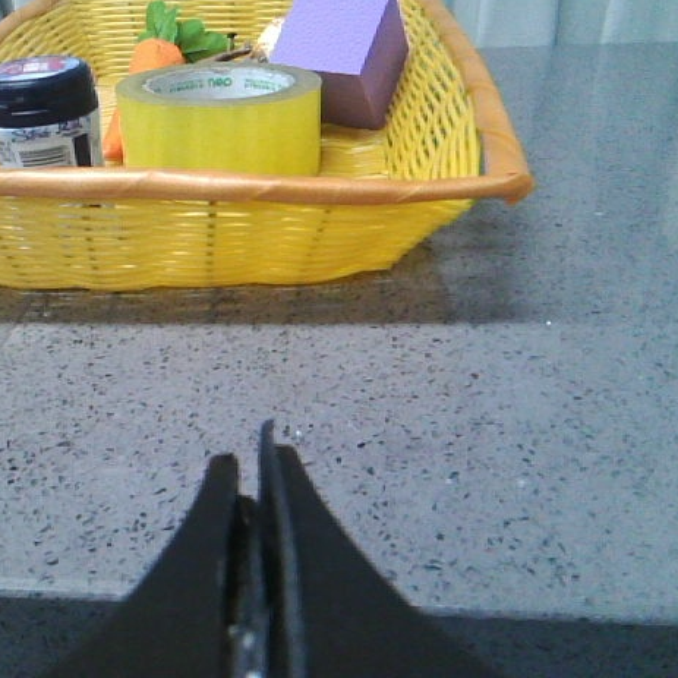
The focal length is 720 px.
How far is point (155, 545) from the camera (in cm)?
19.2
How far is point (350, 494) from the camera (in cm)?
20.4
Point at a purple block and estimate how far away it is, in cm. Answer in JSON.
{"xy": [347, 49], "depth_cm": 41.1}
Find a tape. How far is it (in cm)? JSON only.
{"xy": [217, 119], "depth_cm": 33.6}
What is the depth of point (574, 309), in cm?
28.2
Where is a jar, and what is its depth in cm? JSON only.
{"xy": [38, 113], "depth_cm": 28.2}
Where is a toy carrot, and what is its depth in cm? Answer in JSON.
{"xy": [161, 49], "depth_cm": 49.8}
